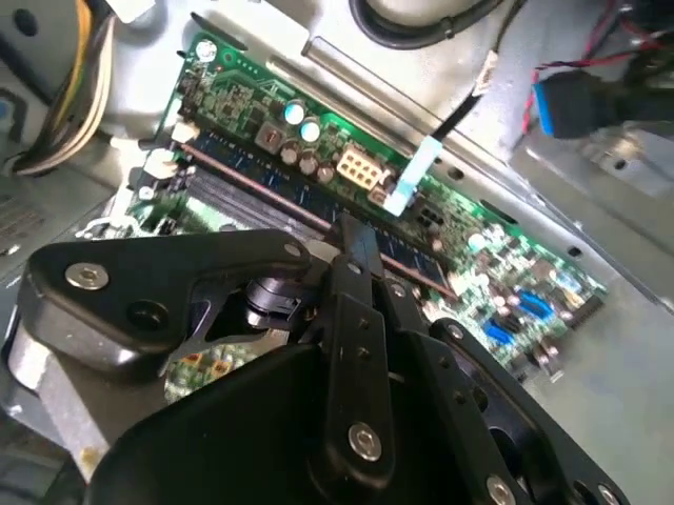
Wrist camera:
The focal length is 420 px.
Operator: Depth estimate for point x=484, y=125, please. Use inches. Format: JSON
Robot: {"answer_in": 7.9}
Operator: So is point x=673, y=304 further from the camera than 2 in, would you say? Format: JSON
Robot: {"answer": true}
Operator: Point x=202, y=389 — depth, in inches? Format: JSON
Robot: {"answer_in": 2.7}
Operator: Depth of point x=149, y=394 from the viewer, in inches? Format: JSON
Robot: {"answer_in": 2.6}
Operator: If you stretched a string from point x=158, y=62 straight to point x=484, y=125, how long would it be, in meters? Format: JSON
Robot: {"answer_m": 0.153}
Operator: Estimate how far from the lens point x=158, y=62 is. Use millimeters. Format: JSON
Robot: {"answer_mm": 182}
